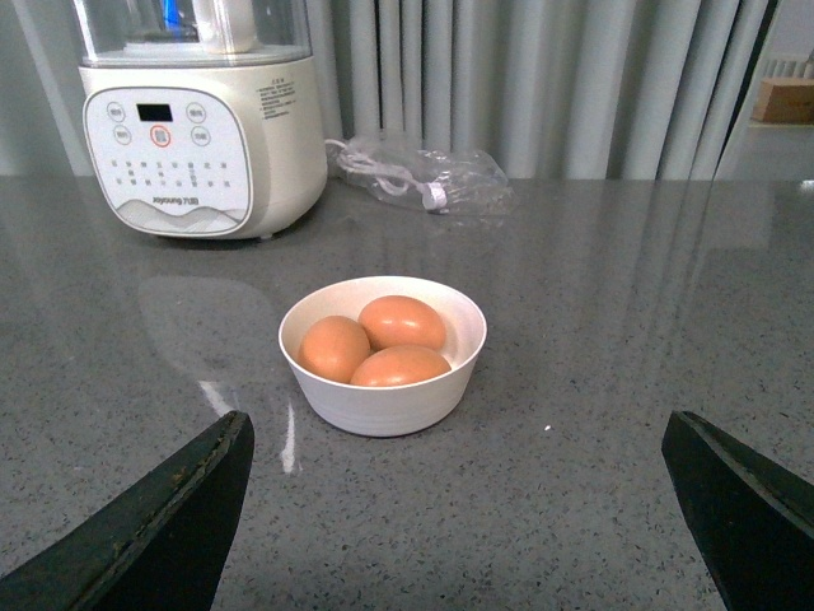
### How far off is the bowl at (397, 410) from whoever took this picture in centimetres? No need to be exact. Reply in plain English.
Roughly 26 cm from the viewpoint.

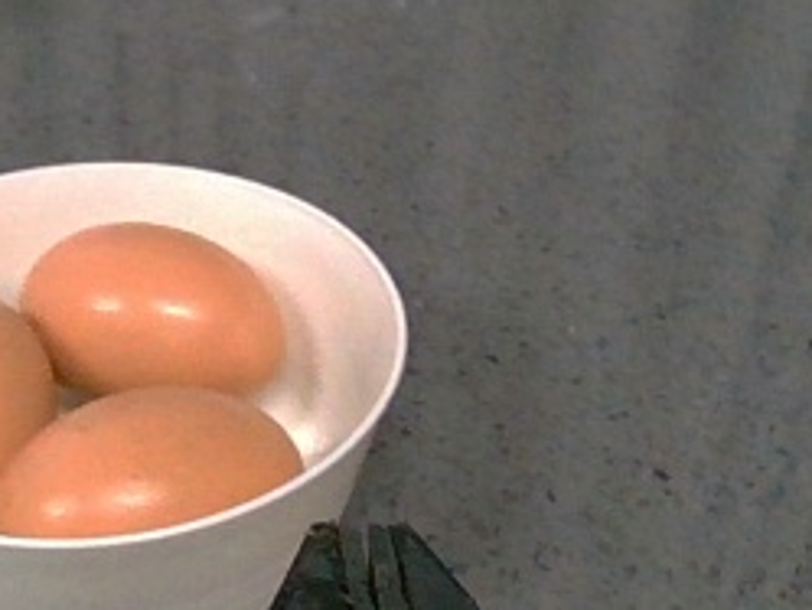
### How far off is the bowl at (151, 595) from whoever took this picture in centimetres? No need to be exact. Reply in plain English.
Roughly 21 cm from the viewpoint.

